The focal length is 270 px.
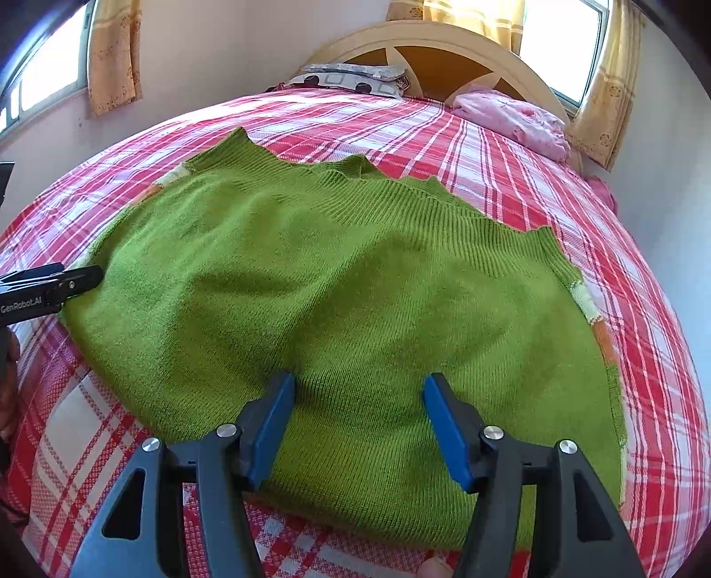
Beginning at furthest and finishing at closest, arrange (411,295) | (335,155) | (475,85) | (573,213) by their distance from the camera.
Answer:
(475,85)
(573,213)
(335,155)
(411,295)

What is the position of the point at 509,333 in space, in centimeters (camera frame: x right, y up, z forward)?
(8.2, -1.5, 13.2)

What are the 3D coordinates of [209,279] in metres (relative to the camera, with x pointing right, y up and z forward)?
(-0.075, 0.013, 0.123)

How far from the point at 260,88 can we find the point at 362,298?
2074 millimetres

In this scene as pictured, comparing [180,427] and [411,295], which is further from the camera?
[411,295]

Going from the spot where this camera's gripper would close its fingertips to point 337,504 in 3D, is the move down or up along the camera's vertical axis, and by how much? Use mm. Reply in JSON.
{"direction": "down", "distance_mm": 34}

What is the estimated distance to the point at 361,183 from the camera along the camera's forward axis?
235mm

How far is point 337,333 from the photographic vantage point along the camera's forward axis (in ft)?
0.399

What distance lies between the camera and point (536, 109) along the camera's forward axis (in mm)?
795

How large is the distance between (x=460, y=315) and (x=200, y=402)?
130mm

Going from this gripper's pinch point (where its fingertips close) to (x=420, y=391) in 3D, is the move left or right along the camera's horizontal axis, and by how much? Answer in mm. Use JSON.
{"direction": "right", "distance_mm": 25}

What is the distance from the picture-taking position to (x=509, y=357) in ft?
0.392

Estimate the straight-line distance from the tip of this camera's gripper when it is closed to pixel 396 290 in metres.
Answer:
0.051

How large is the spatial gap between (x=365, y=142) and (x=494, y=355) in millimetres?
397

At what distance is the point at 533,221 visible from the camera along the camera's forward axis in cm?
28.6

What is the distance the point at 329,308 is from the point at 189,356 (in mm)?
68

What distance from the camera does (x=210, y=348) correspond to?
0.344ft

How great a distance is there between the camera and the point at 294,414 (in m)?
0.100

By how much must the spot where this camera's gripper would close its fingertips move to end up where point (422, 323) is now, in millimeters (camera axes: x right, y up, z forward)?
(30, 28, 1)

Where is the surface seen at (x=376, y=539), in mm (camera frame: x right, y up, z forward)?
(7, -87, 74)

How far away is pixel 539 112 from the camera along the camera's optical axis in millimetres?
787

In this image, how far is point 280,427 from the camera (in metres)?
0.084

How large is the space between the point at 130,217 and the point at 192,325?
0.148m

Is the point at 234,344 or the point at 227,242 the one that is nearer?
the point at 234,344

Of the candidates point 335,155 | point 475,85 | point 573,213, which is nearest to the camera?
point 335,155

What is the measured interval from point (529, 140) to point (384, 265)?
114.2cm
